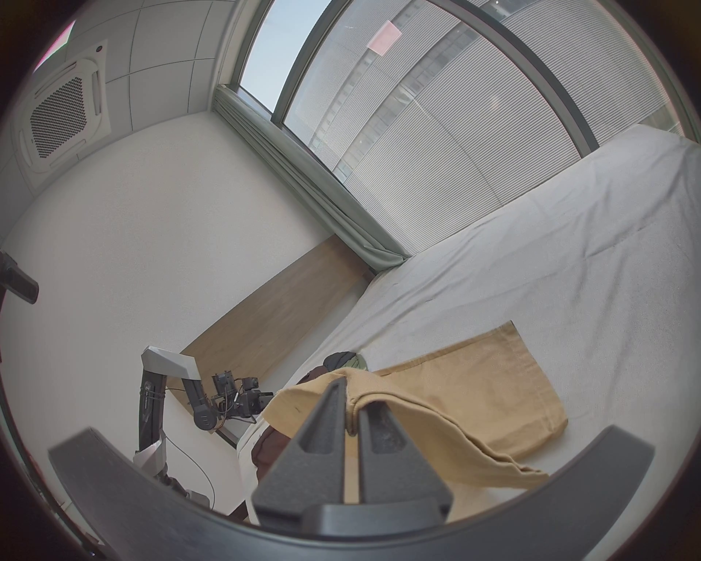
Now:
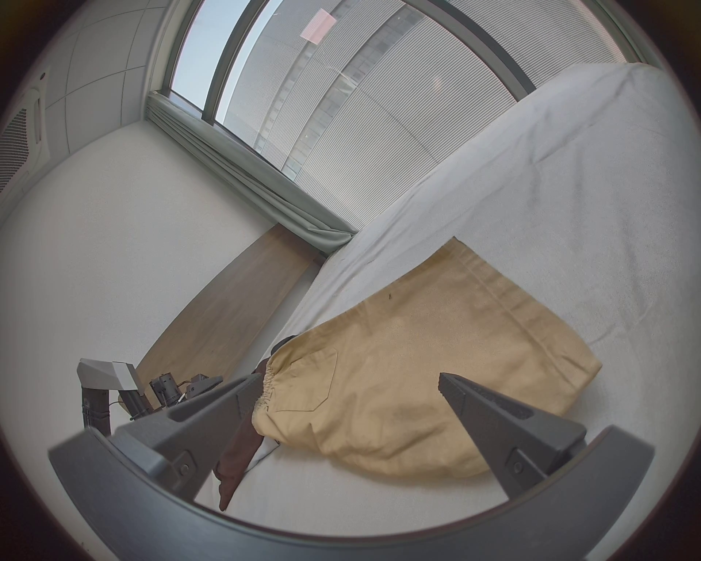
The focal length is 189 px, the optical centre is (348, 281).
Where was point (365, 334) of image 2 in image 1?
[427, 372]
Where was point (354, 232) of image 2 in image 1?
[406, 256]
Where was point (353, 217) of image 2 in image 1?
[404, 238]
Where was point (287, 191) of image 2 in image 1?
[349, 207]
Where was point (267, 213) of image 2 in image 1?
[326, 224]
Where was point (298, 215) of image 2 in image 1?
[356, 231]
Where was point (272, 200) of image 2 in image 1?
[333, 213]
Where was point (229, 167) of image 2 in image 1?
[296, 174]
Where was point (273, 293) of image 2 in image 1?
[323, 301]
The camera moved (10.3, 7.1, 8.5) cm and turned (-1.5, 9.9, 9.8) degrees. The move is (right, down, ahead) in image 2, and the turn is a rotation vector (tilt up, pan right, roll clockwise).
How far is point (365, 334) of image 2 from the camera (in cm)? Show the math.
Match in image 1: (427, 372)
Lens distortion: too large to triangulate
Depth by eye ≈ 29.9 cm
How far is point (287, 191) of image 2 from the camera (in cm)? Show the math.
Match in image 1: (349, 207)
Lens distortion: too large to triangulate
Depth by eye ≈ 113.3 cm
